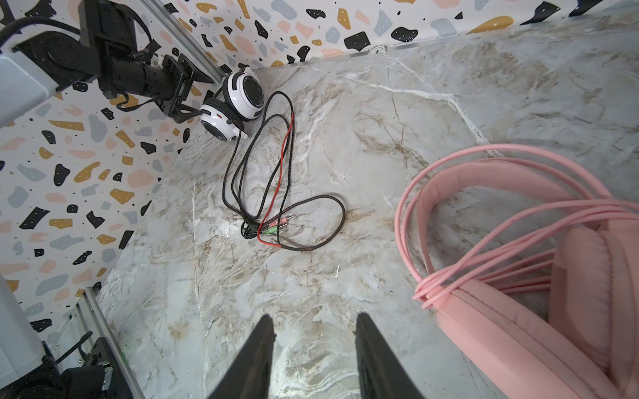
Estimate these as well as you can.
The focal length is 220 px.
Operator: Which of the two, the white headphones located at column 222, row 118 or the point at column 471, row 324, is further from the camera?
Robot: The white headphones located at column 222, row 118
Operator: Need depth of the point at column 336, row 189 from the camera. Answer in centimetres.
Robot: 36.5 cm
Operator: Which is nearer in depth, the point at column 373, row 125 or the point at column 366, row 54?
Robot: The point at column 373, row 125
Operator: 40 cm — is the point at column 579, row 116 closer than that to the camera?
Robot: Yes
Operator: Please tell me whether the point at column 332, row 37 or the point at column 118, row 193 is farther from the camera.
Robot: The point at column 118, row 193
